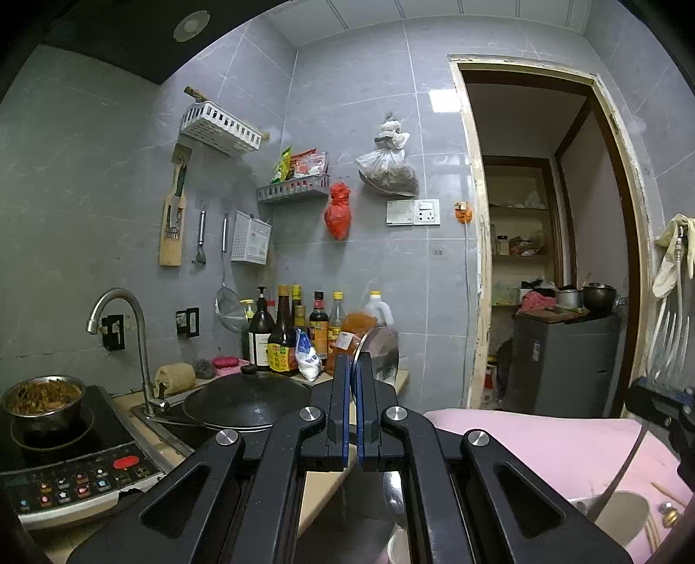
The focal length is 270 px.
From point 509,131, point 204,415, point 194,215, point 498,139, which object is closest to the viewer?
point 204,415

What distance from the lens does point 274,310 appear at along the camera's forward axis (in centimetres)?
83.8

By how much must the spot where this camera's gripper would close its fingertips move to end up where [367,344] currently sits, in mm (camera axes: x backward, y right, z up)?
(-6, 10, 8)

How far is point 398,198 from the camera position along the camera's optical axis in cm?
81.3

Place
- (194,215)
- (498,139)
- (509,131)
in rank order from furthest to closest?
1. (498,139)
2. (509,131)
3. (194,215)

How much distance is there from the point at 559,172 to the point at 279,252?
82.64 inches

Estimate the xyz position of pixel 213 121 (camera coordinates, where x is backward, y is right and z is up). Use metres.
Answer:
(-0.531, -0.358, 0.454)

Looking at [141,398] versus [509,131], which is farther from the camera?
[509,131]

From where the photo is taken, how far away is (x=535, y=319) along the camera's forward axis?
1080 mm

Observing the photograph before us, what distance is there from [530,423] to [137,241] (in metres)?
0.940

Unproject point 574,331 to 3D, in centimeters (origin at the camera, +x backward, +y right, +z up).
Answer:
(-87.8, 102.2, -17.5)

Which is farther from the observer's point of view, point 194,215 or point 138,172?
point 194,215

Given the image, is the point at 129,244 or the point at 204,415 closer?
the point at 204,415

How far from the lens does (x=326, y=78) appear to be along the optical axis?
36.15 inches

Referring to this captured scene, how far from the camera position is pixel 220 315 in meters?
0.733

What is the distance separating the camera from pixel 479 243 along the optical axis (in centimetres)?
74.0

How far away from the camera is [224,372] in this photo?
0.689m

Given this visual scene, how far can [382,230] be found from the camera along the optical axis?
0.842 metres

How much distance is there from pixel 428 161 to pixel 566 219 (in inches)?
60.48

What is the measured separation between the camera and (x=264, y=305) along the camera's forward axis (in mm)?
798

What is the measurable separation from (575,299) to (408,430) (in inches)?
62.29

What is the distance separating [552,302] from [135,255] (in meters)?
1.971

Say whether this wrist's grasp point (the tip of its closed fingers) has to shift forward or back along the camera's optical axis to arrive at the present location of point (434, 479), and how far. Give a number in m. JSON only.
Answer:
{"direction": "back", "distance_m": 0.080}

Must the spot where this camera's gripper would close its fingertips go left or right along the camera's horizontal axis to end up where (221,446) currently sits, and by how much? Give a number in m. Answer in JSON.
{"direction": "left", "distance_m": 0.035}

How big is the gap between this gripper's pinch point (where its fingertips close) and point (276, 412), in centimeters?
37.1

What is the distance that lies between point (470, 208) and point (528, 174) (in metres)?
1.646

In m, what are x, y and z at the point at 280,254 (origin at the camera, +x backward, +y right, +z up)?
(-0.985, -0.261, 0.148)
